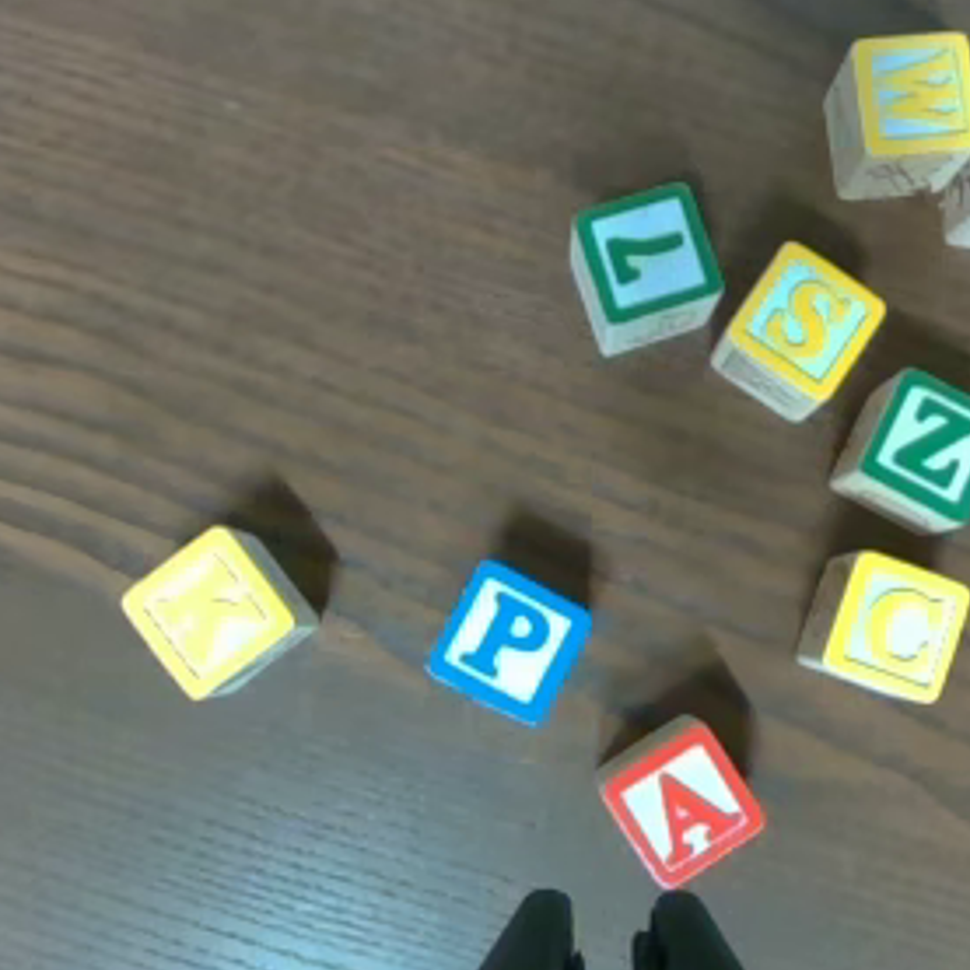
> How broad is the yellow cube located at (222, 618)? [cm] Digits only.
3.4
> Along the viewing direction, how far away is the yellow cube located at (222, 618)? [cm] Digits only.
26.5
